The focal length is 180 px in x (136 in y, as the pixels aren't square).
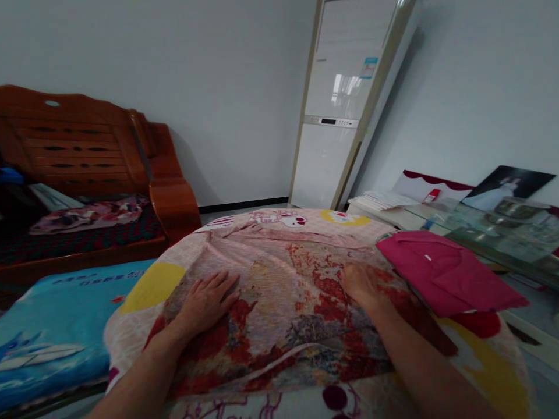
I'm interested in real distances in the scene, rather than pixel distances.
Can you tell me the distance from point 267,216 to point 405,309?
1.884 ft

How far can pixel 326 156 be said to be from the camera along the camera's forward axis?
1781 millimetres

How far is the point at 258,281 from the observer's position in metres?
0.436

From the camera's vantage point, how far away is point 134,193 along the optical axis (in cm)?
119.3

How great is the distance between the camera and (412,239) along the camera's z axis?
0.479m

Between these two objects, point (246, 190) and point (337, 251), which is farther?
point (246, 190)

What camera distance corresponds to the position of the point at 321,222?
0.736 m

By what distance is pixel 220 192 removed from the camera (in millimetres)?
1892

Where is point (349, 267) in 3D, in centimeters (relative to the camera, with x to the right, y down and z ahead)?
(15.9, 17.4, 39.1)

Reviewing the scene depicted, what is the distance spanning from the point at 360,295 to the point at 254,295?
0.734 feet

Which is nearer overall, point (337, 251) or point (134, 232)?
point (337, 251)

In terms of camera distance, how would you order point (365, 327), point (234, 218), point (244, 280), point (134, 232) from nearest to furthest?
point (365, 327) → point (244, 280) → point (234, 218) → point (134, 232)

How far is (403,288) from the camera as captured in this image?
16.31 inches

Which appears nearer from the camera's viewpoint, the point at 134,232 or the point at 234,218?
the point at 234,218

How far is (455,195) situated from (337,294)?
128.3 centimetres

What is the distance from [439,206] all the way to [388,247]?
3.211ft

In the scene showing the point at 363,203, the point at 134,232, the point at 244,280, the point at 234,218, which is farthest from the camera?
the point at 363,203

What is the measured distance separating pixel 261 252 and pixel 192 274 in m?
0.177

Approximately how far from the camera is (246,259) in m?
0.502

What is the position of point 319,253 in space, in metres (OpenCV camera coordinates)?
(0.124, 0.176, 0.538)

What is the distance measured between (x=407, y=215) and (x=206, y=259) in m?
1.094

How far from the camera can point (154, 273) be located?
459 mm

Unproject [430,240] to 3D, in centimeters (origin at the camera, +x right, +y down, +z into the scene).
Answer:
(41.9, 11.2, 45.8)
